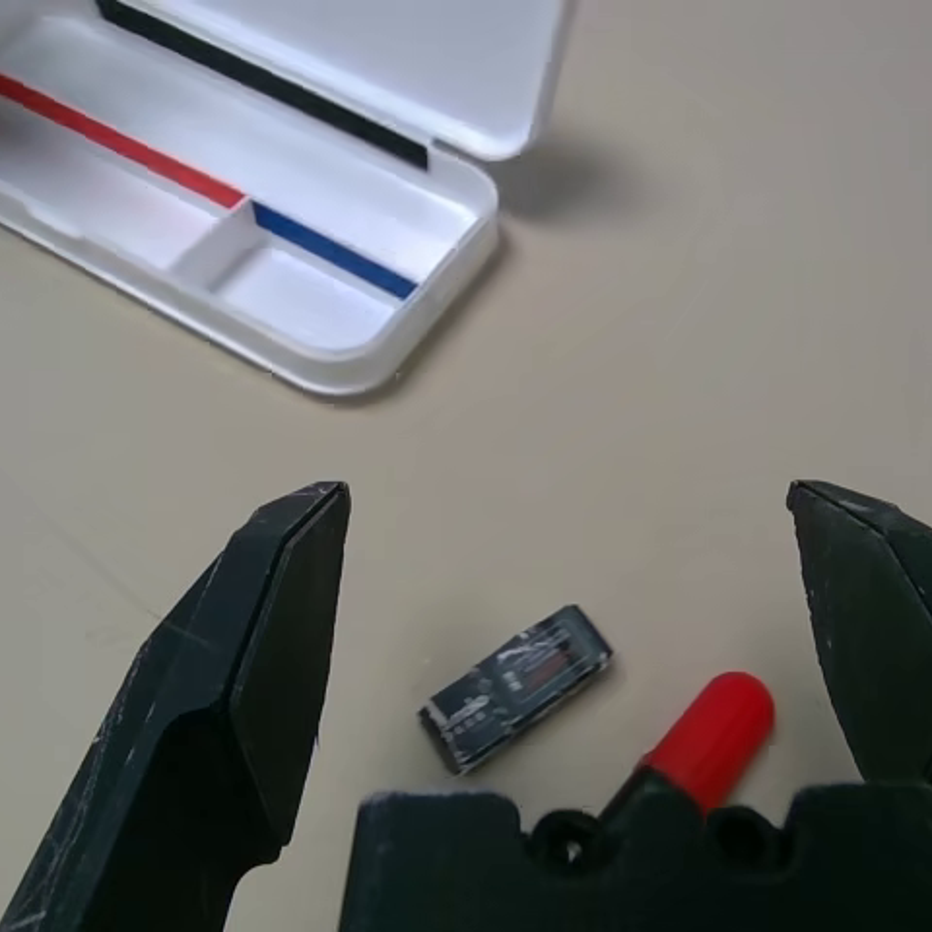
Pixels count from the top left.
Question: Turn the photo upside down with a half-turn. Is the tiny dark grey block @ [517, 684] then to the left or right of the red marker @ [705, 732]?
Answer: right

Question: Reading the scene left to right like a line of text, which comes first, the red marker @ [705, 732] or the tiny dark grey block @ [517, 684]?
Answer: the tiny dark grey block

